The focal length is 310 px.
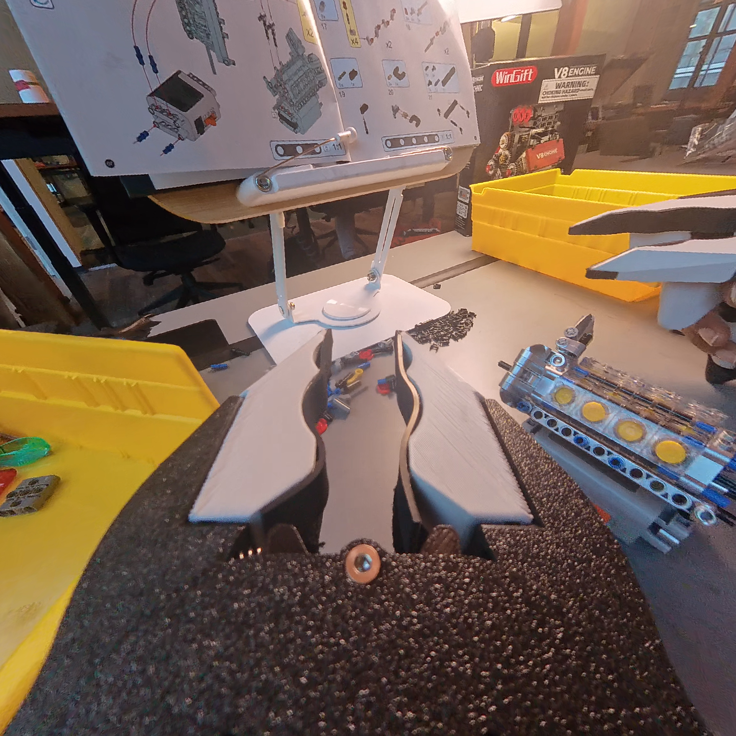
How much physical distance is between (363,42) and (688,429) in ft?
1.151

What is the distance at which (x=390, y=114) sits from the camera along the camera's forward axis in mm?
275

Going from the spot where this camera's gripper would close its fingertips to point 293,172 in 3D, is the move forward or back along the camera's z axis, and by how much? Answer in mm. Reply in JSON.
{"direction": "forward", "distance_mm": 72}

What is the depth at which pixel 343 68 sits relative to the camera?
0.246 metres

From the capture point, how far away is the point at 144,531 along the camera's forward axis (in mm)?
60

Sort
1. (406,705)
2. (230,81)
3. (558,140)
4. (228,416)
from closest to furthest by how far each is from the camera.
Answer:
(406,705)
(228,416)
(230,81)
(558,140)

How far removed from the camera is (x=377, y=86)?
10.37 inches

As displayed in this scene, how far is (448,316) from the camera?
1.229 ft

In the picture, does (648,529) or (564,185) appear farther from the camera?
(564,185)

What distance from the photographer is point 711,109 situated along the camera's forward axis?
337.0 centimetres

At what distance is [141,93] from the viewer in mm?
162

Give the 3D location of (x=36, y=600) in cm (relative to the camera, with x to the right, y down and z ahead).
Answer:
(-17.7, 12.4, 16.5)

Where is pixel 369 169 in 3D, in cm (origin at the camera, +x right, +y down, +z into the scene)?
(0.1, -16.5, 25.6)

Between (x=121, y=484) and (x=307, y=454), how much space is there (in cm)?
22.2

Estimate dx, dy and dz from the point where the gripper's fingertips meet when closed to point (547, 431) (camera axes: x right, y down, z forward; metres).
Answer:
(0.112, 0.054, 0.040)

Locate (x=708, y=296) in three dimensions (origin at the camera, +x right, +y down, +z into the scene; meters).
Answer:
(0.209, -0.044, 0.190)

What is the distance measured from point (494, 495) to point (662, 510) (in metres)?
0.150

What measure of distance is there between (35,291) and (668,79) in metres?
6.060

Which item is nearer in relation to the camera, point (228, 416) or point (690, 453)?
point (228, 416)

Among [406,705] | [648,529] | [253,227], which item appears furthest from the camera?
[253,227]

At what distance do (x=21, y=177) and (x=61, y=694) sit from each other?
385.6 cm

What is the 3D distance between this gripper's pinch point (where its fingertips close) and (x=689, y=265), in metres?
0.186

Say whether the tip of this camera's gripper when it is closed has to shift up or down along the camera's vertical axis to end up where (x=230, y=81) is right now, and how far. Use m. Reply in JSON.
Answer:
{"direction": "up", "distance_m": 0.161}

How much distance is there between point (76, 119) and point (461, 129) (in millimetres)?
324

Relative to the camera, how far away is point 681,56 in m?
3.365

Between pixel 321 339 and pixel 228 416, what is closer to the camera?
pixel 228 416

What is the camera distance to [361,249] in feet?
8.243
